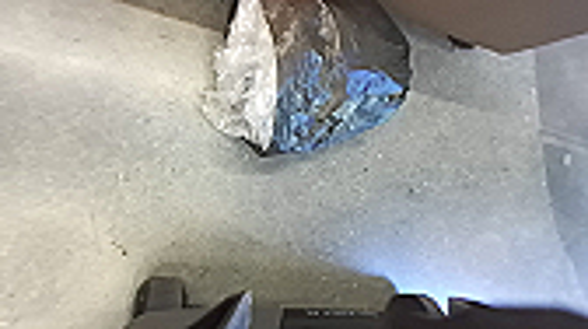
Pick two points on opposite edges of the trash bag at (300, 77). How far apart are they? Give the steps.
Real span ≈ 33.9 cm
Edge pixels: (218, 77), (407, 77)
Span in the image = 407 − 218 = 189 px
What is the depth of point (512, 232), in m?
1.049
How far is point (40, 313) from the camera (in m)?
0.524
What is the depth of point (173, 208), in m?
0.598
